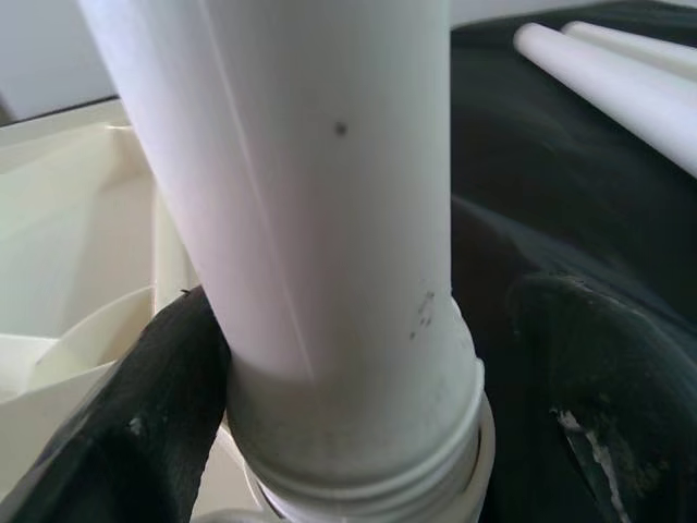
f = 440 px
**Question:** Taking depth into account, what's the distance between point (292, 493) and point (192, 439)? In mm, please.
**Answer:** 19 mm

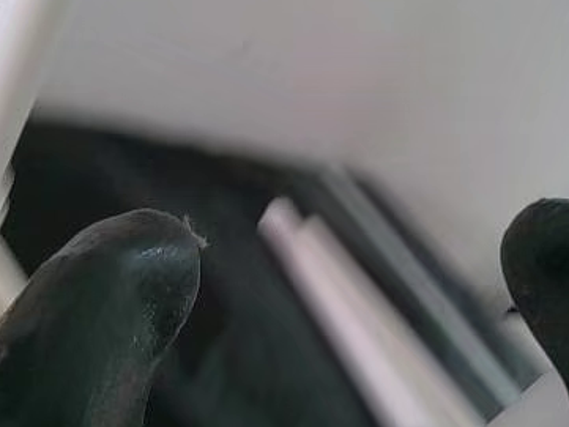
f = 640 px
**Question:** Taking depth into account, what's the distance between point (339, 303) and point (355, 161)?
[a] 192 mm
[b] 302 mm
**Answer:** [b] 302 mm

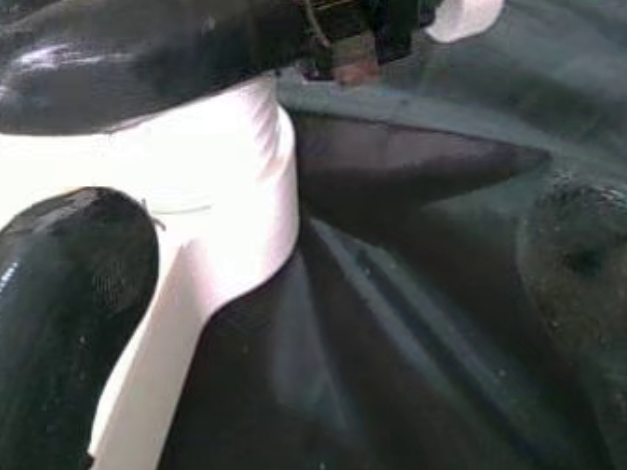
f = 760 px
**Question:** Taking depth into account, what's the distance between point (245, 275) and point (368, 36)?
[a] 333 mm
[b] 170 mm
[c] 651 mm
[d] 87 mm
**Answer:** [d] 87 mm

